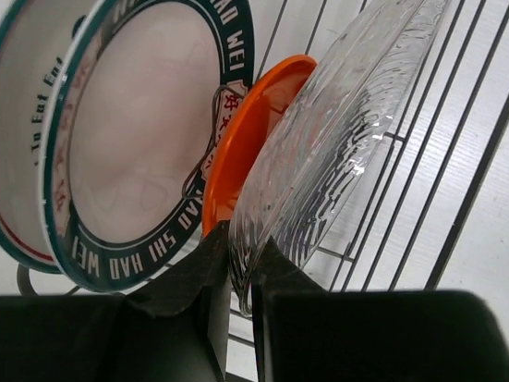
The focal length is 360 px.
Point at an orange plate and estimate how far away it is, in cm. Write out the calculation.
Location: (267, 101)
Opposite edges: (202, 219), (294, 55)
Span in pixels = sqrt((294 - 202)^2 + (219 - 55)^2) = 188 px
True span ≈ 10.8 cm
Distance from the camera = focal length * true span / span in pixels = 360 * 10.8 / 188 = 20.7 cm
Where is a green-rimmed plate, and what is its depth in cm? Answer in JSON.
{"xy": [166, 37], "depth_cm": 19.5}
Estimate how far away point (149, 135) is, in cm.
21.5
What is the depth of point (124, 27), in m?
0.16
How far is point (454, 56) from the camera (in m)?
0.31
